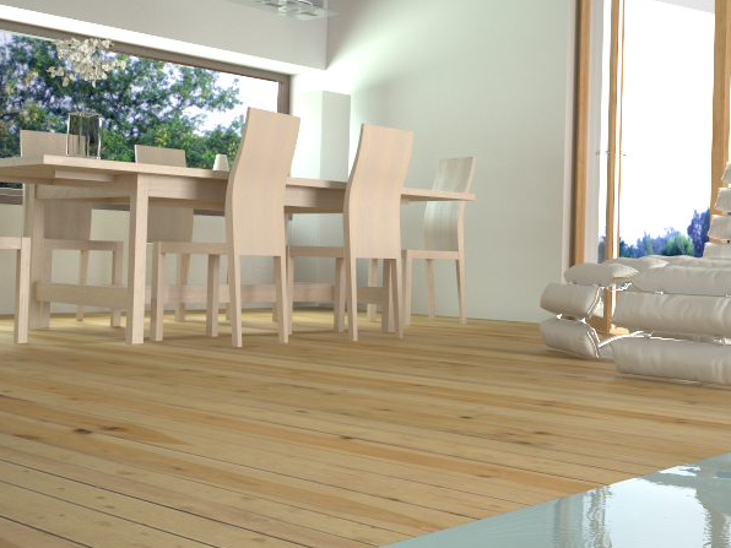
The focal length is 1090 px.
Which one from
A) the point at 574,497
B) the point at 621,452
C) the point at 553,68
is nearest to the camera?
the point at 574,497

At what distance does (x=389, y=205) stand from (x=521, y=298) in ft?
6.25

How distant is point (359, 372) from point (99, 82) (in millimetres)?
4295

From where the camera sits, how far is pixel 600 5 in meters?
6.24

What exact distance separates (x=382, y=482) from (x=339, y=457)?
24 centimetres

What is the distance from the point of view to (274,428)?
2545 millimetres

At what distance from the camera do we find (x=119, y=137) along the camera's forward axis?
7.48m

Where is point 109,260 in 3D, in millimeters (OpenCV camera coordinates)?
(-1597, -88, 6964)

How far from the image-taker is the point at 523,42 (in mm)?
6935

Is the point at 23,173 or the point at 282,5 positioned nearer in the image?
the point at 23,173

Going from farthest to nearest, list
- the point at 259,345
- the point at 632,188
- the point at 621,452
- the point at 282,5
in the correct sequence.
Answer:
1. the point at 632,188
2. the point at 282,5
3. the point at 259,345
4. the point at 621,452

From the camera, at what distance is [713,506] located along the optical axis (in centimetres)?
180

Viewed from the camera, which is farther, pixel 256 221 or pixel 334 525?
pixel 256 221

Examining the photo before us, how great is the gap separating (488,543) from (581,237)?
522cm

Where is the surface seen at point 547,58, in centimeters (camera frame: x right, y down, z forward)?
(116, -137, 680)

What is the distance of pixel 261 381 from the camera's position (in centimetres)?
344

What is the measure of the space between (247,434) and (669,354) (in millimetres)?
1689

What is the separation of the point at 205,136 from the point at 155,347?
3.68 meters

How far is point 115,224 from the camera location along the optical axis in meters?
6.98

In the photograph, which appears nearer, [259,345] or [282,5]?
[259,345]

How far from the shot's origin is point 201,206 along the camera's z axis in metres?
6.00

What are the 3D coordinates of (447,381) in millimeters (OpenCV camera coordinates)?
(266, 350, 3534)

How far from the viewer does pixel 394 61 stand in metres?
7.73
